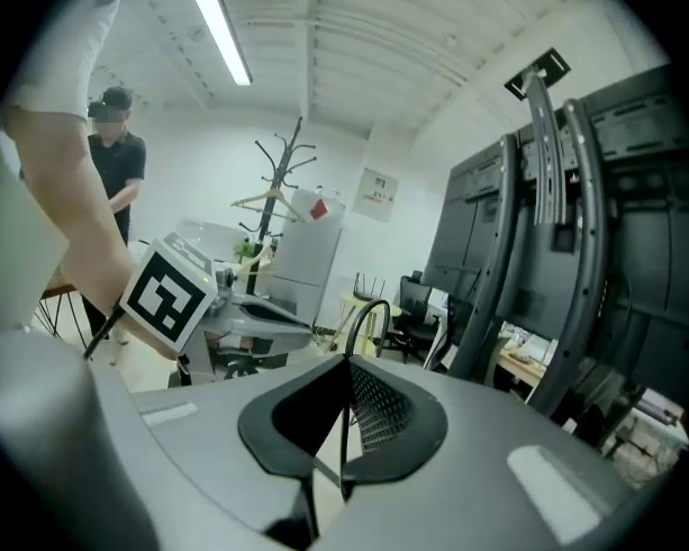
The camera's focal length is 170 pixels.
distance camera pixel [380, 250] Roughly 2.03 meters.
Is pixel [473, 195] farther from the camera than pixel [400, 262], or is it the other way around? Pixel [400, 262].
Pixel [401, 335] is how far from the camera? Roughly 2.45 meters.
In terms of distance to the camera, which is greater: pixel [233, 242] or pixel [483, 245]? Pixel [233, 242].
